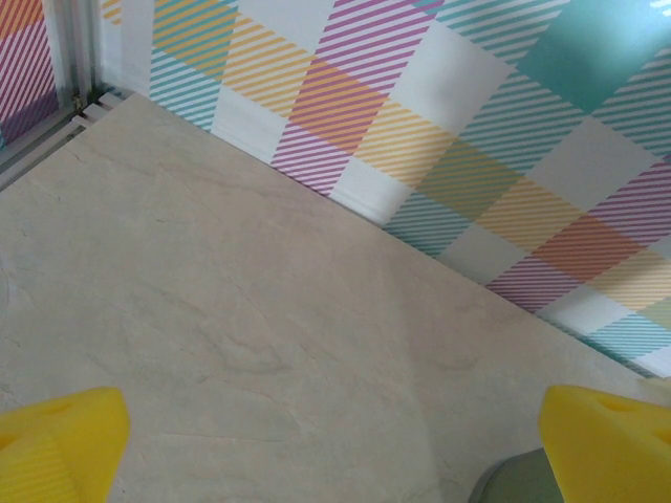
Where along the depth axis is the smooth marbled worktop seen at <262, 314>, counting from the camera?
Roughly 42.6 centimeters
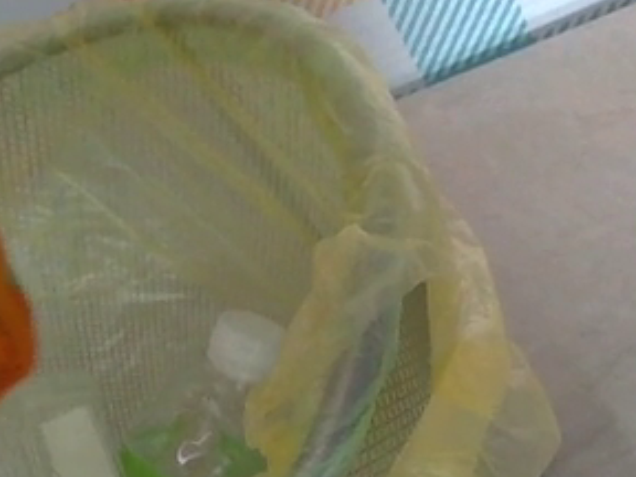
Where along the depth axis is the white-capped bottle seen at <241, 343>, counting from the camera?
Roughly 36.7 centimeters
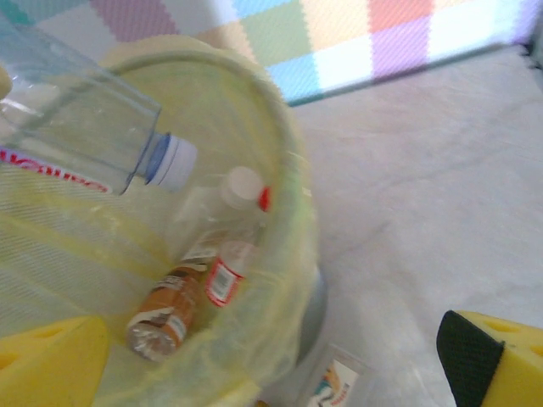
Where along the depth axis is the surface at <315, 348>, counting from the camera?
Roughly 38.7 centimeters
